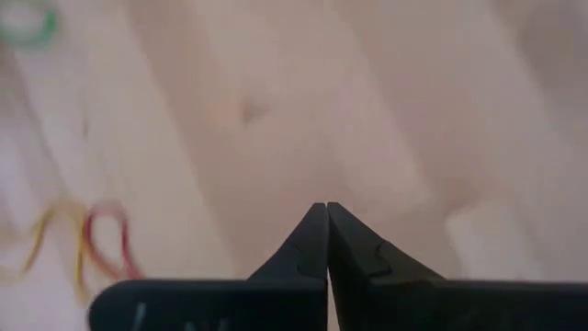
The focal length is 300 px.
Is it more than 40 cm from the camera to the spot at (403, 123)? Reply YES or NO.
NO
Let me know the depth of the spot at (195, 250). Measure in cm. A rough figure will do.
21 cm
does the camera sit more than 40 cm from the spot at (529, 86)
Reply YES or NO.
NO
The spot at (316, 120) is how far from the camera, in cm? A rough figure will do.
21 cm
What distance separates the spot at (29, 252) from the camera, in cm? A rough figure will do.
22 cm
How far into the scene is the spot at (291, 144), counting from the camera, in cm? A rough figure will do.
21 cm
